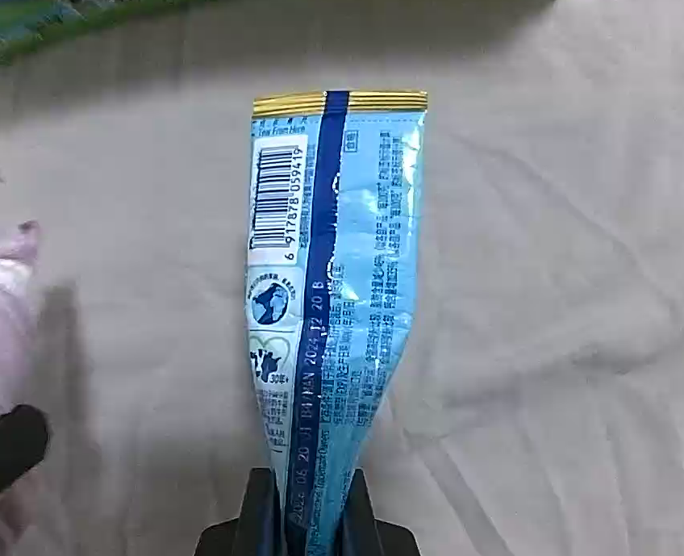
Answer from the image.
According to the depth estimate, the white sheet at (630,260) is 6 inches from the camera.
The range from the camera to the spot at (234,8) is 6 inches.
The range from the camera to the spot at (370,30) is 6 inches.
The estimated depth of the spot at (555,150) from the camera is 6 inches.
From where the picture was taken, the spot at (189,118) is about 6 inches away.
